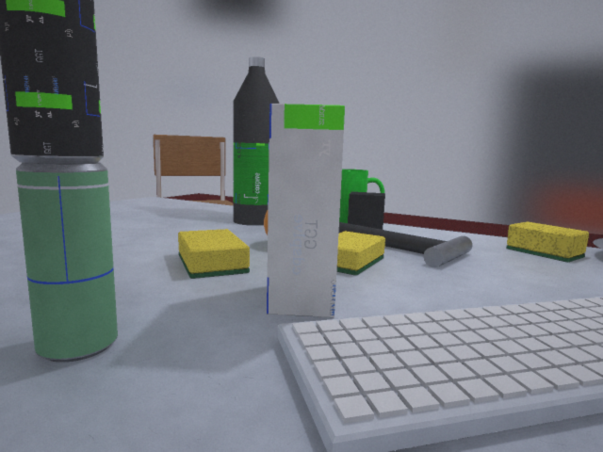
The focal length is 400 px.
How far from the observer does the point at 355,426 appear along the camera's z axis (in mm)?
197

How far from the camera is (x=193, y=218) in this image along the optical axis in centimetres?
81.2

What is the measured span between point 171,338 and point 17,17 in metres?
0.230

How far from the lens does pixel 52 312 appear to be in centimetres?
26.0

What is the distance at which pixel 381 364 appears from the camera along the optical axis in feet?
0.817

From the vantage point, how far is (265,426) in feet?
0.708

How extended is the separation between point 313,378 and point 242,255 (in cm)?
24.8

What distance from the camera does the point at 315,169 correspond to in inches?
13.09

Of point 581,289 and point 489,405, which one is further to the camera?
point 581,289

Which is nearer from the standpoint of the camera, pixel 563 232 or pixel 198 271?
pixel 198 271

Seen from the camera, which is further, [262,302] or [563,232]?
[563,232]

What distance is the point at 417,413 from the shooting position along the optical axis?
0.208 meters

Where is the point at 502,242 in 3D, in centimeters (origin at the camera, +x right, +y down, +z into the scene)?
(34.7, 2.8, 68.6)

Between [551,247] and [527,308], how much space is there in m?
0.293

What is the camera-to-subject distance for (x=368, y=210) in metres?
0.726

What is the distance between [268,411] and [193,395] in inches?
1.90

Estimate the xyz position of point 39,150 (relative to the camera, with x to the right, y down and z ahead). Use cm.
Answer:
(-15.8, -4.6, 24.0)
